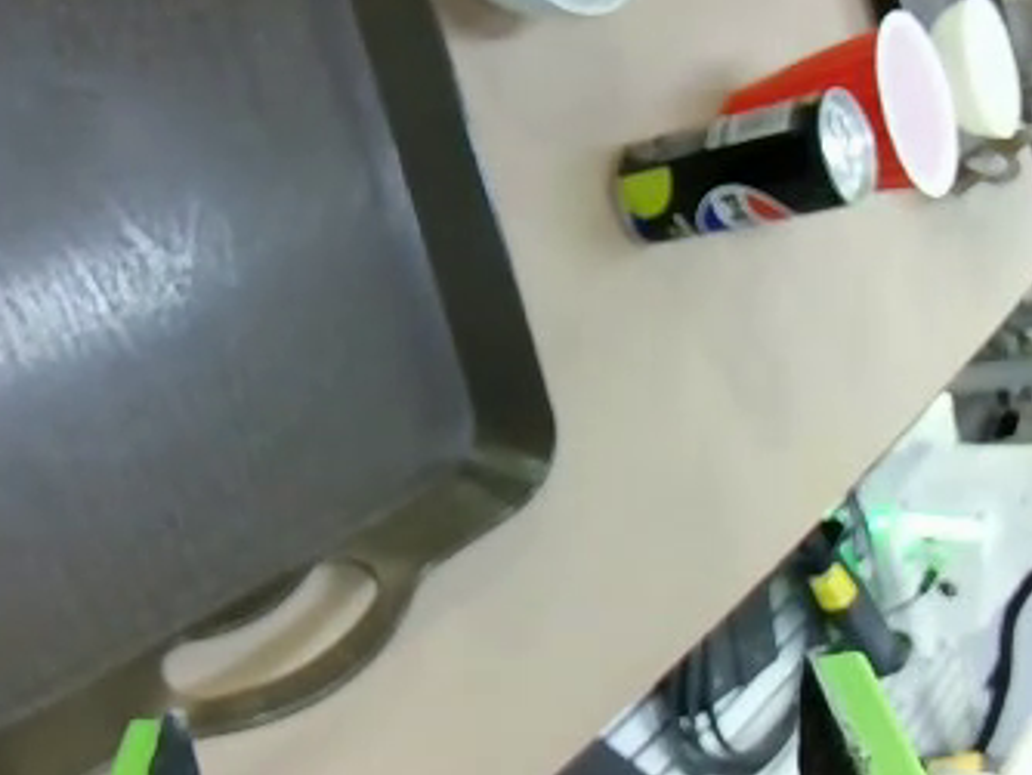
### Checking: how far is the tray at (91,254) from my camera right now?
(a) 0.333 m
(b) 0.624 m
a

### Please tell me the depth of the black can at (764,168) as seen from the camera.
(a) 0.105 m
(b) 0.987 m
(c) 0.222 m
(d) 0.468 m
d

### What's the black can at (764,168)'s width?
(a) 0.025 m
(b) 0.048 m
b

